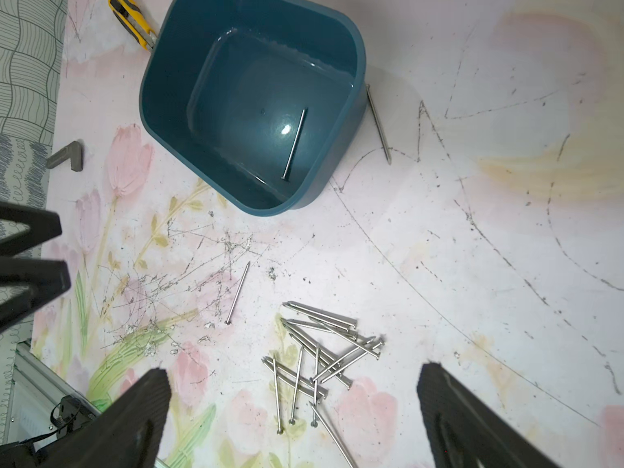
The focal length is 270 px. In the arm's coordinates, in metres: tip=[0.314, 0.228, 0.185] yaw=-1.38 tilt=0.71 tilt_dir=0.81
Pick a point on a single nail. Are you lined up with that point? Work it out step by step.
Single nail: at (238, 292)
Going straight down, the gripper lands at: (377, 302)
Offset right in the picture: about -0.155 m
Offset up in the picture: about -0.002 m
Picture right, in the arm's axes = (cos(yaw), sin(yaw)) = (cos(-1.38), sin(-1.38)) = (0.190, -0.982)
Picture up, in the arm's axes = (-sin(yaw), cos(yaw)) = (0.982, 0.190)
Move = offset right * picture right + offset up * picture up = -0.155 * (0.190, -0.982) + (-0.002) * (0.982, 0.190) = (-0.031, 0.152) m
Goal = tip + move = (0.314, 0.228) + (-0.031, 0.152) = (0.283, 0.380) m
Length of the move = sqrt((-0.031)^2 + 0.152^2) = 0.155 m
Lined up (within 0.02 m)? 0.155 >= 0.02, so no
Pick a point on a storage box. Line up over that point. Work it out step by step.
Storage box: at (165, 82)
Going straight down, the gripper lands at: (377, 302)
Offset right in the picture: about -0.228 m
Offset up in the picture: about 0.226 m
Picture right, in the arm's axes = (cos(yaw), sin(yaw)) = (cos(-1.38), sin(-1.38)) = (0.190, -0.982)
Picture up, in the arm's axes = (-sin(yaw), cos(yaw)) = (0.982, 0.190)
Move = offset right * picture right + offset up * picture up = -0.228 * (0.190, -0.982) + 0.226 * (0.982, 0.190) = (0.179, 0.267) m
Goal = tip + move = (0.314, 0.228) + (0.179, 0.267) = (0.493, 0.495) m
Length of the move = sqrt(0.179^2 + 0.267^2) = 0.321 m
Lined up to begin with (within 0.02 m)? 0.321 >= 0.02, so no
